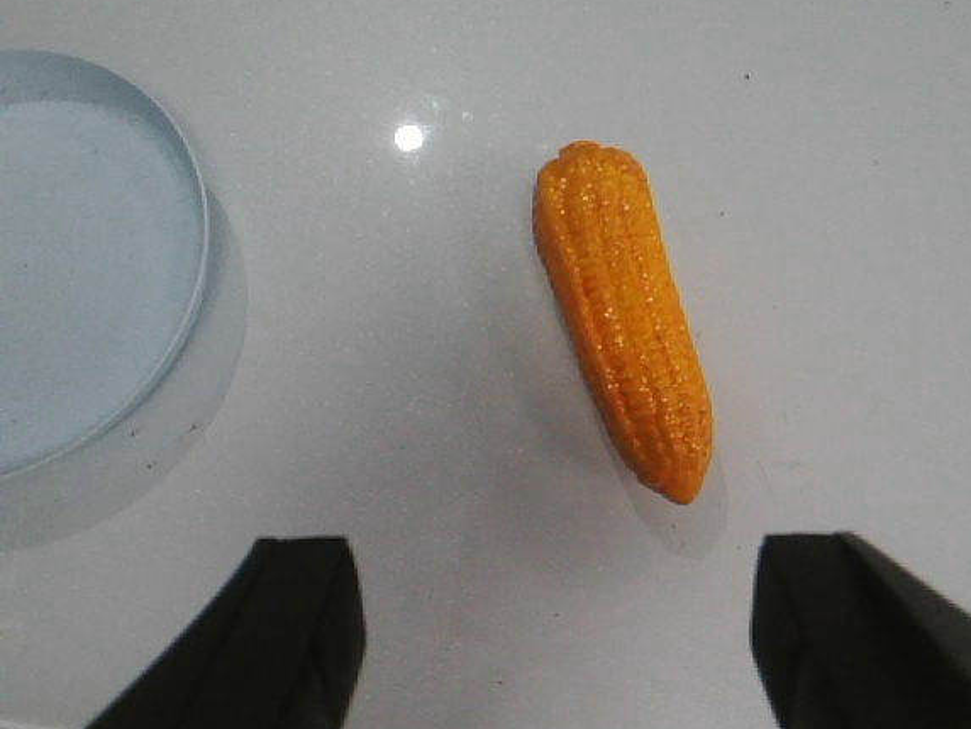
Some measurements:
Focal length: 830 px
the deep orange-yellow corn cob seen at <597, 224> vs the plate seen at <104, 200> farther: the plate
